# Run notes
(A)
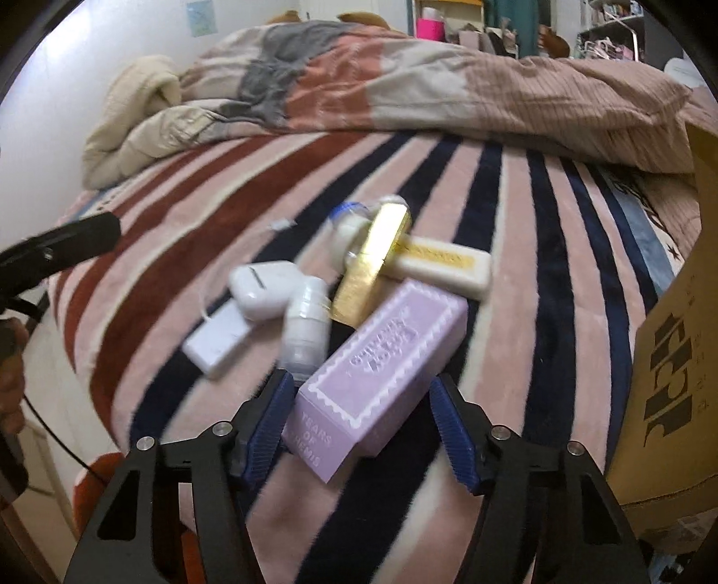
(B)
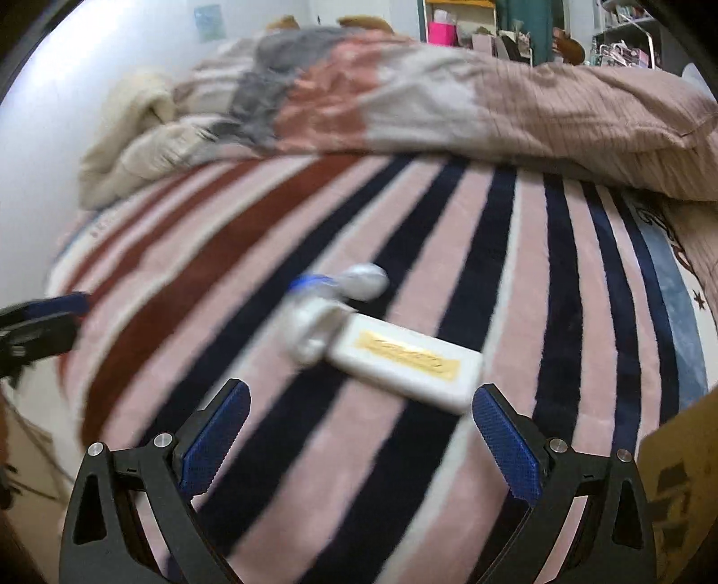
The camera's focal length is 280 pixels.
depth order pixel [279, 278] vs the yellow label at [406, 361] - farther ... pixel [279, 278]
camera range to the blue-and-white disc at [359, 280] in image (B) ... 6.5 in
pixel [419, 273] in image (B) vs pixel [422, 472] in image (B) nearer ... pixel [422, 472] in image (B)
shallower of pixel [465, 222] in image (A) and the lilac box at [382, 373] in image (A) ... the lilac box at [382, 373] in image (A)
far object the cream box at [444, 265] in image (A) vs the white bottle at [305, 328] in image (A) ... the cream box
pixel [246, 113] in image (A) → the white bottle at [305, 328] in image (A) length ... 19.7 in
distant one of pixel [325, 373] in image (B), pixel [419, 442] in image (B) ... pixel [325, 373] in image (B)
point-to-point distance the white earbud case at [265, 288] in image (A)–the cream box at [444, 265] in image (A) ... 4.3 in
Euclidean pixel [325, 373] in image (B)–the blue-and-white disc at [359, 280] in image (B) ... 2.3 in
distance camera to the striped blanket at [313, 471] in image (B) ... 4.7 in
